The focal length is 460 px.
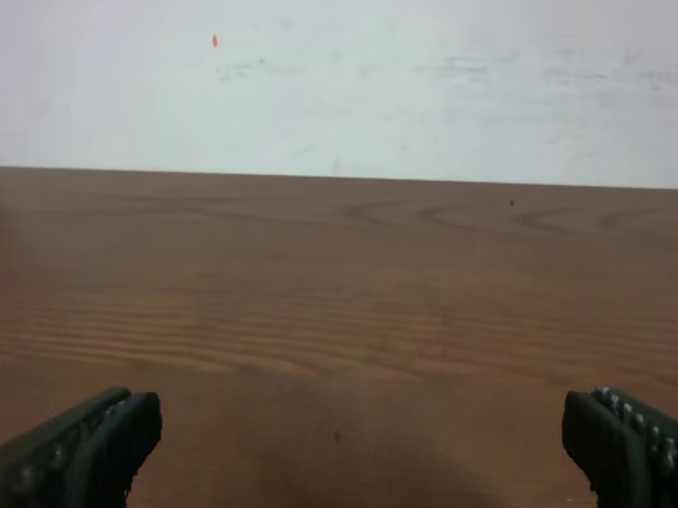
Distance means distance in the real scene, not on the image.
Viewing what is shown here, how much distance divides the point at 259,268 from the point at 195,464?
203 mm

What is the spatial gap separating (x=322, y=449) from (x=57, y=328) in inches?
9.50

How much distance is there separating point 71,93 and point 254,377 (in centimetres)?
48.6

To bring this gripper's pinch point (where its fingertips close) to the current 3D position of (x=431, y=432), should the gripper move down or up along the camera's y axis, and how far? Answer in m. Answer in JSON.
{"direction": "down", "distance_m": 0.077}

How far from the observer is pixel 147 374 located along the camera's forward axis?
12.90 inches

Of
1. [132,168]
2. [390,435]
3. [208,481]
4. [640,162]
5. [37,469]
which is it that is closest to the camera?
[37,469]

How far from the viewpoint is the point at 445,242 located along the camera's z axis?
47.3 centimetres

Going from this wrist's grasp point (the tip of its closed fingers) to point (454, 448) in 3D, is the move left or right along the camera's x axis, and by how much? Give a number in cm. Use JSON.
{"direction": "right", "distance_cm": 6.5}

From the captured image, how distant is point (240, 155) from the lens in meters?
0.62

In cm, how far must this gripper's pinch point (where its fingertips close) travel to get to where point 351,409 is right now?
21.2

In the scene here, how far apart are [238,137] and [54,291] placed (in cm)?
29.0

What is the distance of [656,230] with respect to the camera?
0.49m

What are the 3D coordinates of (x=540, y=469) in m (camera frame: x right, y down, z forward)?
(0.116, 0.124, 0.256)

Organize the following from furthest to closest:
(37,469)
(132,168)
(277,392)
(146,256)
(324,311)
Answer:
(132,168) → (146,256) → (324,311) → (277,392) → (37,469)

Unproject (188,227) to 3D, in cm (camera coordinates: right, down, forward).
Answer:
(-16.3, -2.8, 50.9)

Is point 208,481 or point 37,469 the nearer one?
point 37,469

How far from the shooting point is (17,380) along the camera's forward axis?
326 millimetres

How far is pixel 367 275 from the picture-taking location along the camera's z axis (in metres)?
0.43

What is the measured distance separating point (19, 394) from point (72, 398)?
0.122 feet

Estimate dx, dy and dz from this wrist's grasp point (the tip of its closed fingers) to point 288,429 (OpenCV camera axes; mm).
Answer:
(-35, 75, 190)

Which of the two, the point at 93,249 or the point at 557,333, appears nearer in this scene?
the point at 557,333

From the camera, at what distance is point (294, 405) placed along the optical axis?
0.30 metres

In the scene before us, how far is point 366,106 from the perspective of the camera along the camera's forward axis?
1.858 ft

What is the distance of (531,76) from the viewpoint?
52.8 centimetres

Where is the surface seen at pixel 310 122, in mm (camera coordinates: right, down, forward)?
(-36, -167, 583)

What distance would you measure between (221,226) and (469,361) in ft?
1.01

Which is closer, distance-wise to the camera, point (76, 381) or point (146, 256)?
point (76, 381)
